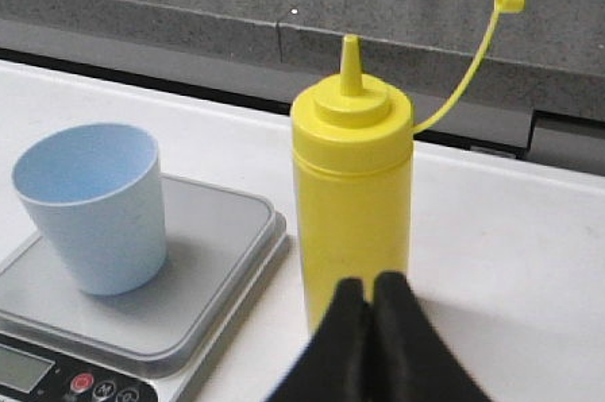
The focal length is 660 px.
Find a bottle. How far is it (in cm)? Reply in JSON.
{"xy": [354, 130], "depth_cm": 30.3}
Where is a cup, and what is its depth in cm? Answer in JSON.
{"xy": [87, 181], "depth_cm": 39.7}
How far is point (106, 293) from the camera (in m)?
0.392
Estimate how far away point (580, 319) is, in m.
0.428
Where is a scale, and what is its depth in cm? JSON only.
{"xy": [57, 370], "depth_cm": 37.5}
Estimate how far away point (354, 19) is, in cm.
57.3
